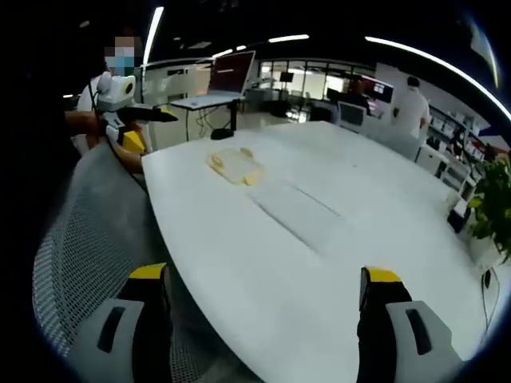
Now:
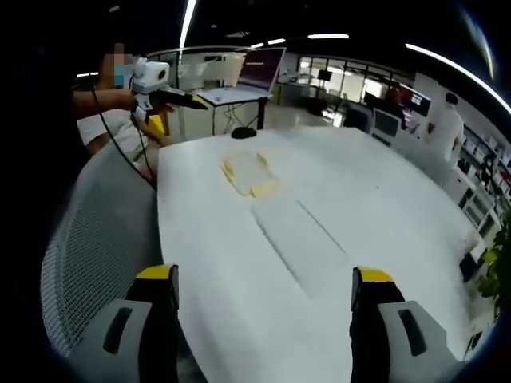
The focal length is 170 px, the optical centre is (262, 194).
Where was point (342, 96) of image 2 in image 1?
[305, 95]
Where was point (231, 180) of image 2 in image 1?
[221, 173]
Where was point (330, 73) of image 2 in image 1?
[292, 75]
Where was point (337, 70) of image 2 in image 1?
[298, 71]
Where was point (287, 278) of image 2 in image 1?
[299, 245]
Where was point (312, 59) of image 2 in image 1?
[273, 63]
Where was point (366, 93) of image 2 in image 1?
[329, 90]
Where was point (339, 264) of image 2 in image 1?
[341, 227]
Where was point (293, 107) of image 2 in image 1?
[257, 112]
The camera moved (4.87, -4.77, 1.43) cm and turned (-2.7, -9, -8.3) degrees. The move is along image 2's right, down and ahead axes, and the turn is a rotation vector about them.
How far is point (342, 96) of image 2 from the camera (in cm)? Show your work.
Match in image 1: (305, 95)
Lens distortion: too large to triangulate
Depth ≈ 420.1 cm
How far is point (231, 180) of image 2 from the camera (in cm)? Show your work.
Match in image 1: (221, 173)
Lens distortion: small
Without the rotation = (221, 173) rotated by (2.7, 9, 8.3) degrees = (252, 162)
Shift in x = 252 − 231 = 21 px
Pixels from centre = 252 − 262 = -10 px
Depth = (focal length × move right − pixels from centre × move ahead) / shift = (170 × 4.87 − (-10) × 1.43) / 21 = (827.9 − (-14.3)) / 21 = 842.2 / 21 = 40.1 cm
